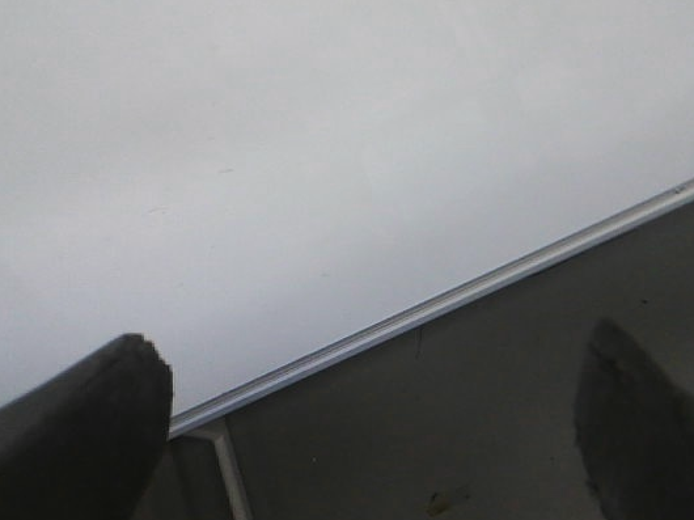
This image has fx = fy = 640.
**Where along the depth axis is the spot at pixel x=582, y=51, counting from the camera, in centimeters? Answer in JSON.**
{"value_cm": 36.3}

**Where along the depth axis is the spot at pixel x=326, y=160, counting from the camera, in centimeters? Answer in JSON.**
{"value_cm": 37.3}

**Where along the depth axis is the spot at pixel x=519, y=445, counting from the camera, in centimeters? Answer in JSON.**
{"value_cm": 104.4}

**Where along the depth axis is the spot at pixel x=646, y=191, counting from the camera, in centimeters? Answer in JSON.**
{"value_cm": 43.2}

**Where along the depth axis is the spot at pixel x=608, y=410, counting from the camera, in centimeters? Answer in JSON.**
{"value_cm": 10.4}

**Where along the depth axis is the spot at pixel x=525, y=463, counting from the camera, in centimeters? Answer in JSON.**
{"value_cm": 103.3}

